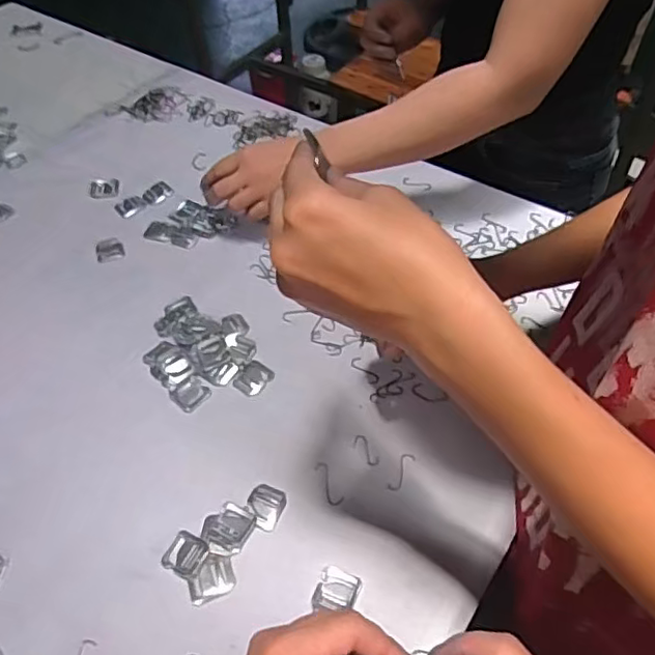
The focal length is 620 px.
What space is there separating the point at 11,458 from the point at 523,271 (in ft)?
1.534

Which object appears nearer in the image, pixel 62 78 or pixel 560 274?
pixel 560 274

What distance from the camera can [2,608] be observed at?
18.77 inches

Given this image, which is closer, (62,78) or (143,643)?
(143,643)

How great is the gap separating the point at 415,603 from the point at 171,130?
2.262 feet

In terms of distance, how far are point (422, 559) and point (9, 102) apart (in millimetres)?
882

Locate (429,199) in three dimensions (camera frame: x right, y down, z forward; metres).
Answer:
(0.125, -0.156, 0.754)

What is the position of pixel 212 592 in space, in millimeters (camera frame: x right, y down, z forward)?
(-87, 202, 474)

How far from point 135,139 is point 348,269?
0.695 metres

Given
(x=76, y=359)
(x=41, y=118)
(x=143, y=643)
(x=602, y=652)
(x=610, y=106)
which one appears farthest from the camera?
(x=41, y=118)

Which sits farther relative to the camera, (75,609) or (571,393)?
(75,609)

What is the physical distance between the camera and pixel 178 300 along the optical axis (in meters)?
0.664

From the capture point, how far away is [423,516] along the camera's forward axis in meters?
0.507

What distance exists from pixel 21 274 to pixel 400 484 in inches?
18.98

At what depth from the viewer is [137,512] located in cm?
51.8

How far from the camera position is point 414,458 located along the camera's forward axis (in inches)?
21.18

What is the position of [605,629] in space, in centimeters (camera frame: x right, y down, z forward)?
(17.1, 18.6, 38.2)

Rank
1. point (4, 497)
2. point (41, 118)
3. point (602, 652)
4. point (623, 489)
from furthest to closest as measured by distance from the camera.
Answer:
point (41, 118)
point (4, 497)
point (602, 652)
point (623, 489)

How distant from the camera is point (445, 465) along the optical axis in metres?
0.531

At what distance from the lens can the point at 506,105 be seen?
0.590 metres

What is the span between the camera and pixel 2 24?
1095 millimetres

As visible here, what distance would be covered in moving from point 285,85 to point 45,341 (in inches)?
71.45

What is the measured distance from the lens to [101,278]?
0.691 meters
